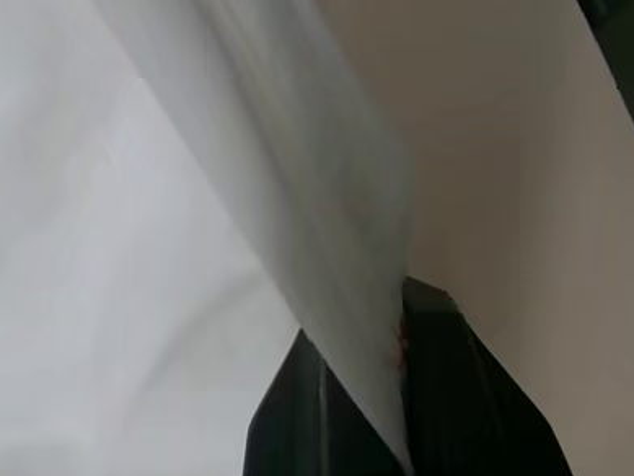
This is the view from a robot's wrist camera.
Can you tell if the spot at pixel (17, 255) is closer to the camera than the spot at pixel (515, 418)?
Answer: No
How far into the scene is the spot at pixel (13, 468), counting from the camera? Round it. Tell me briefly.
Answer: Roughly 6 in from the viewpoint.
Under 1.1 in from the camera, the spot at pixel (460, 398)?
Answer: No
